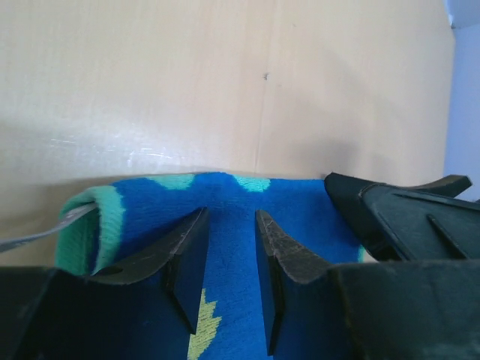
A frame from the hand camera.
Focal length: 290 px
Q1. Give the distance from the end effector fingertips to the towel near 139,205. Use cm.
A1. 5.0 cm

